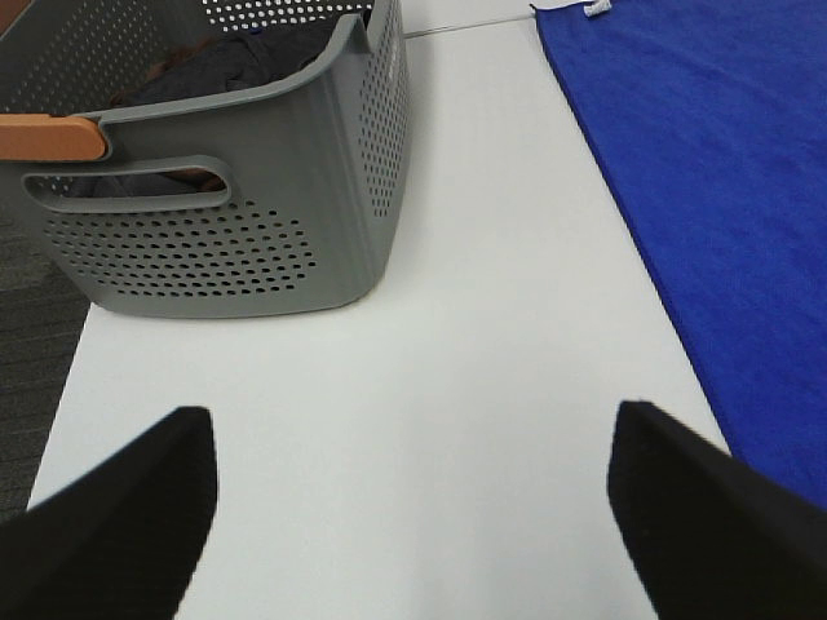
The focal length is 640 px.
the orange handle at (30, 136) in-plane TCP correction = left: 19.0 cm / up: 2.6 cm
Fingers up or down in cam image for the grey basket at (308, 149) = up
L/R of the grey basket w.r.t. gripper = left
